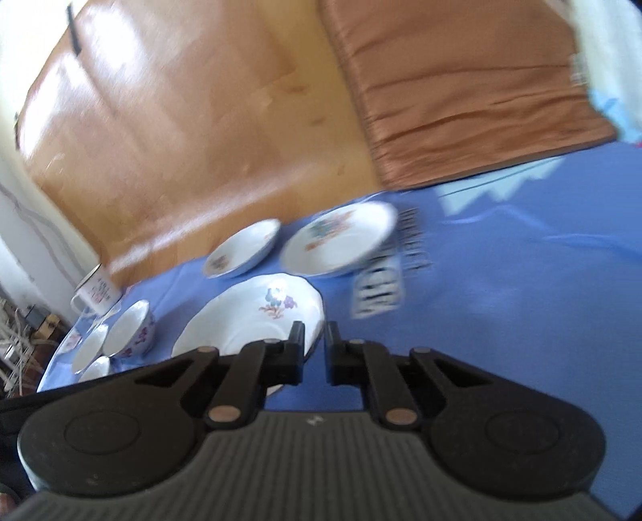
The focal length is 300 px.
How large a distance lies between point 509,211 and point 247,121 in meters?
0.365

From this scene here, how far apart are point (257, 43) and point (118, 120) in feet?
0.945

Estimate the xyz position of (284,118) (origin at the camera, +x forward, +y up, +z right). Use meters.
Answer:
(0.397, 0.199, -0.040)

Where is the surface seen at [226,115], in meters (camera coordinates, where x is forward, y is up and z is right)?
(0.402, 0.212, -0.128)

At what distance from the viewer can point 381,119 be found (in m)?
0.364

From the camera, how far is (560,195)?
0.193 m

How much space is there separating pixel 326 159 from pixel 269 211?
122mm

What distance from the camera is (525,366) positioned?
12.1 cm

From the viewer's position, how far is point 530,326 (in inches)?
5.27

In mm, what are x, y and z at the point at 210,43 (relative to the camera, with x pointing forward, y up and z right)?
(326, 303, -145)

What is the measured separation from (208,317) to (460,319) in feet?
0.549

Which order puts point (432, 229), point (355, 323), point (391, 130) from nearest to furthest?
point (355, 323), point (432, 229), point (391, 130)

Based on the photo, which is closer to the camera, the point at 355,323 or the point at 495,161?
the point at 355,323

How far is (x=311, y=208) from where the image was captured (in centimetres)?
44.0

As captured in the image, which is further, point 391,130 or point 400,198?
point 391,130

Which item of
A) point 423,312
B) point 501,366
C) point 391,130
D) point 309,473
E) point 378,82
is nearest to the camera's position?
point 309,473

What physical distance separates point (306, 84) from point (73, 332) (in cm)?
68.7

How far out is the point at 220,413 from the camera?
0.056m

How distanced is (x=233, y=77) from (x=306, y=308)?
36.2cm

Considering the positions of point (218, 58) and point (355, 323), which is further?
point (218, 58)

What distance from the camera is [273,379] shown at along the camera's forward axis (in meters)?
0.091

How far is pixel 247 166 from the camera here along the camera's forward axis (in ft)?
1.481

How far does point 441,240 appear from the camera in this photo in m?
0.234
